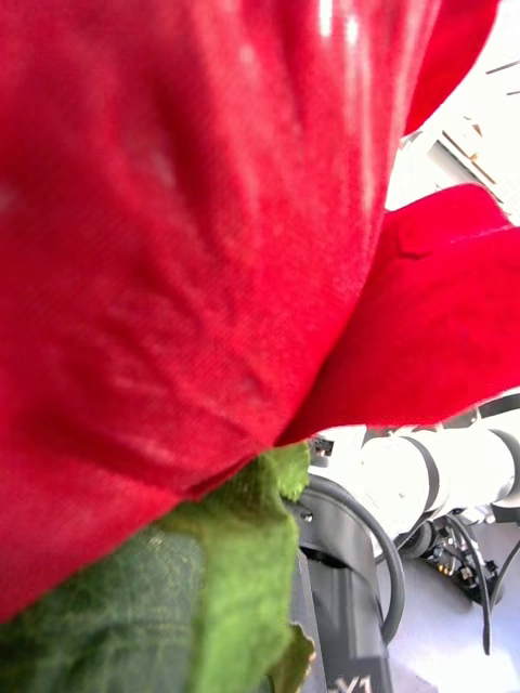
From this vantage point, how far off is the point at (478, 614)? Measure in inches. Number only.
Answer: 81.7
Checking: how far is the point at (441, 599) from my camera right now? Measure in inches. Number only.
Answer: 77.9
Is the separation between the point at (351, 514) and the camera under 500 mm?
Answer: Yes
